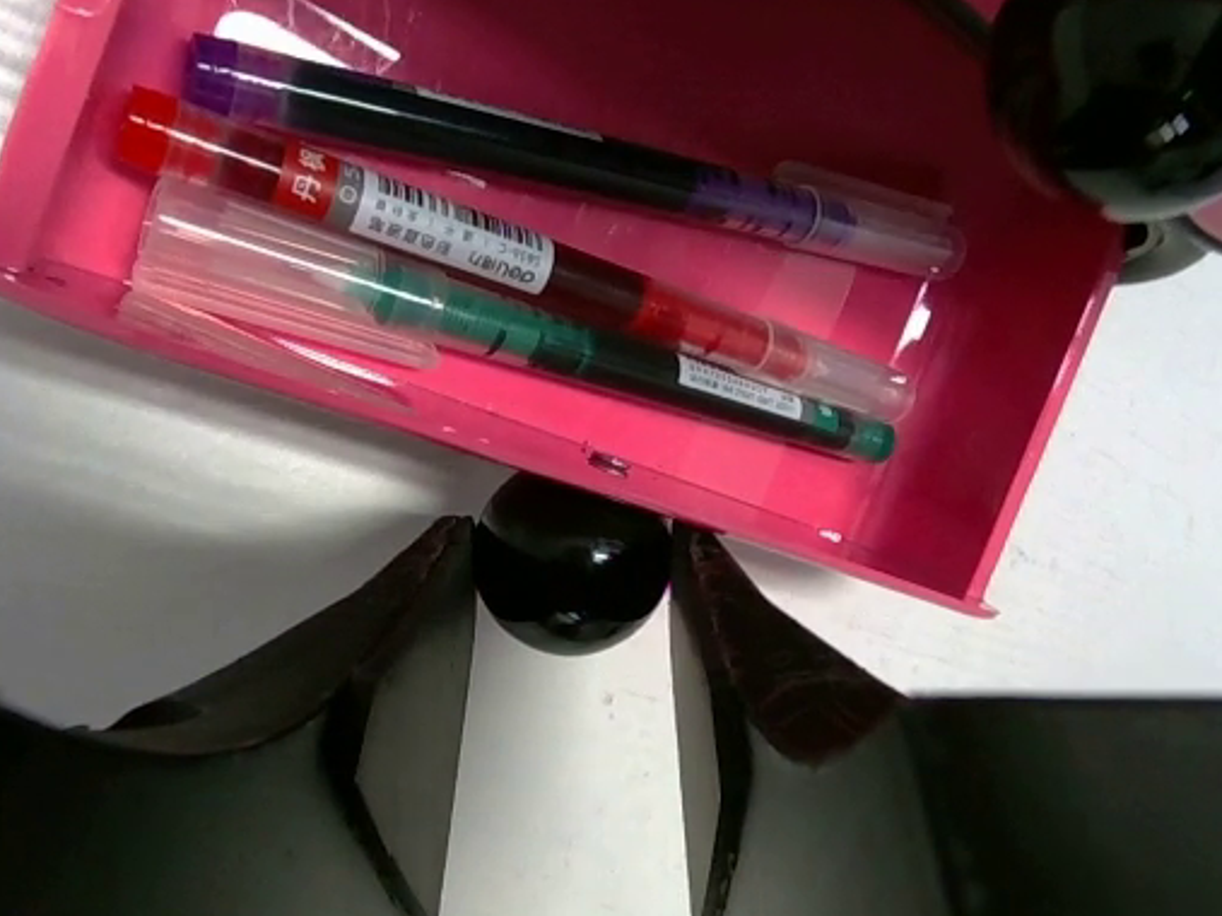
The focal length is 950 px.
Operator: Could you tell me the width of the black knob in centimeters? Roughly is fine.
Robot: In reality, the black knob is 3 centimetres wide.
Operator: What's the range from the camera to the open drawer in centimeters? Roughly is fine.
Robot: The camera is separated from the open drawer by 18 centimetres.
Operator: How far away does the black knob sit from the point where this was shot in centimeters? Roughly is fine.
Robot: The depth of the black knob is 13 centimetres.
